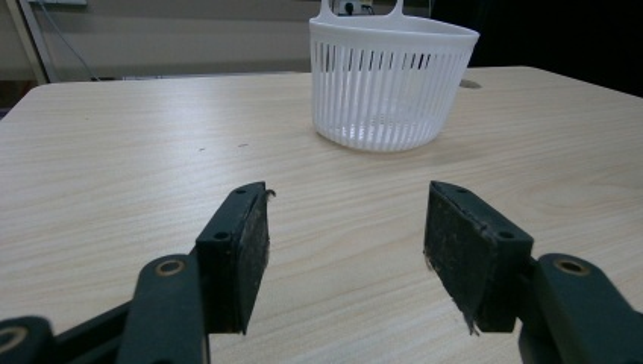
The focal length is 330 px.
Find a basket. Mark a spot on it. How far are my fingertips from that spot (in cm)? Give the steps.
Where the fingertips would meet: at (349, 204), depth ≈ 11.4 cm
Basket: at (390, 84), depth ≈ 24.9 cm
Ahead = object depth − fingertip depth = 24.9 − 11.4 = 13.5 cm
Right of the fingertips ≈ 4.3 cm
Down from the fingertips ≈ -8.2 cm
Distance = √(ahead² + right² + down²) = √(13.5² + 4.3² + (-8.2)²) = 16.4 cm
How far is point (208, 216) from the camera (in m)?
0.199
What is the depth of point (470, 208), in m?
0.082
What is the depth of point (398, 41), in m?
0.235
